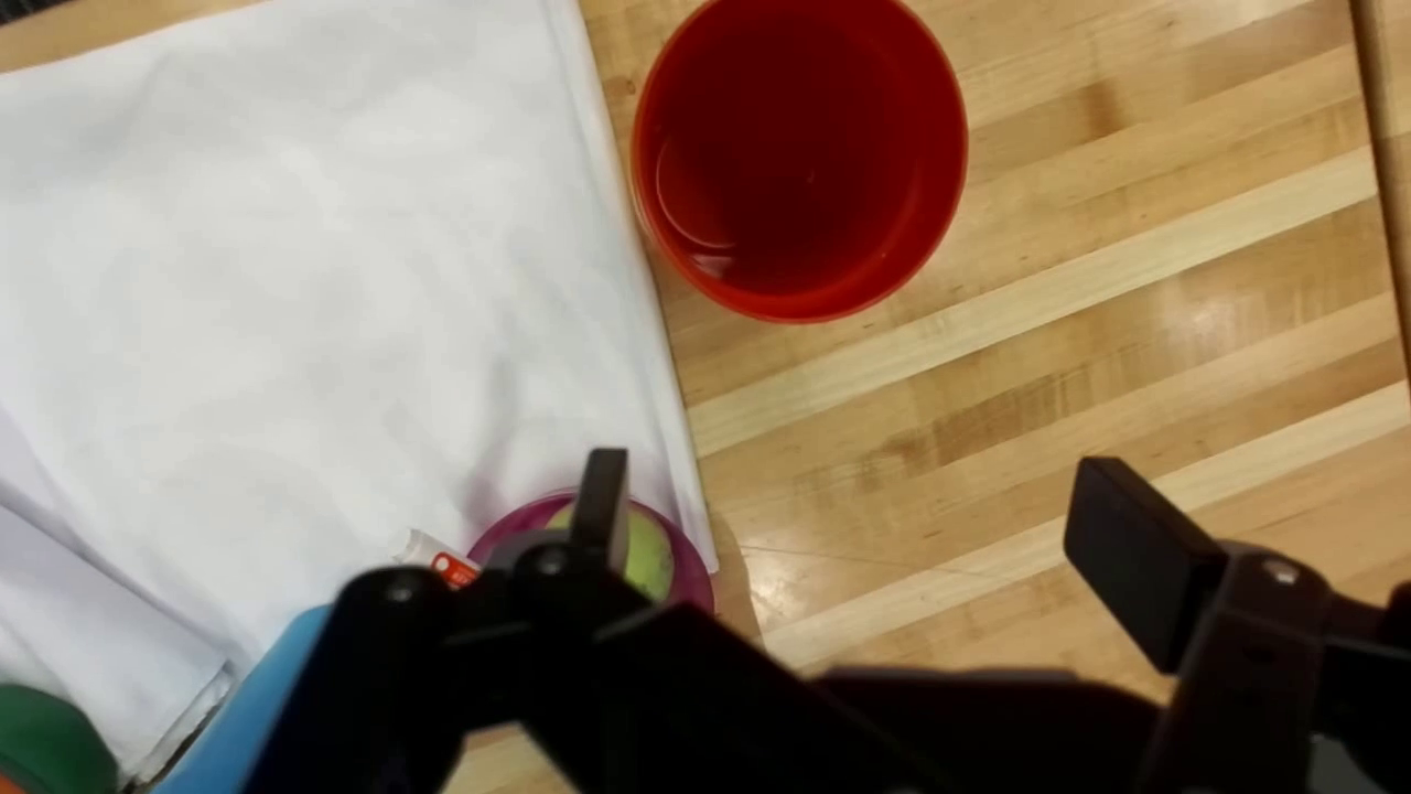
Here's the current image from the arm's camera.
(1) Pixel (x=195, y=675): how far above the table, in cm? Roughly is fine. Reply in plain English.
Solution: Pixel (x=195, y=675) is 2 centimeters above the table.
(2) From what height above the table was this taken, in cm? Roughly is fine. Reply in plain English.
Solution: The camera is 39 centimeters above the table.
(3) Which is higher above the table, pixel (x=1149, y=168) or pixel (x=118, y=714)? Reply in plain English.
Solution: The one that's higher is pixel (x=118, y=714).
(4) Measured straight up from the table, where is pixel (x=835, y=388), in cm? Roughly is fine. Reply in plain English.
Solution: Relative to the table, the height of pixel (x=835, y=388) is 0 centimeters.
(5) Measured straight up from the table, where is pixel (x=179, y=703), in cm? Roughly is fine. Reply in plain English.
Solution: Relative to the table, the height of pixel (x=179, y=703) is 3 centimeters.
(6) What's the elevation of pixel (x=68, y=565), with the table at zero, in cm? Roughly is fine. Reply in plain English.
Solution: Measured up from the table, pixel (x=68, y=565) is at 2 centimeters.
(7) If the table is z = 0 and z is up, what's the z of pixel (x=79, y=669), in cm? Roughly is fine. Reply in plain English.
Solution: Measured up from the table, pixel (x=79, y=669) is at 3 centimeters.
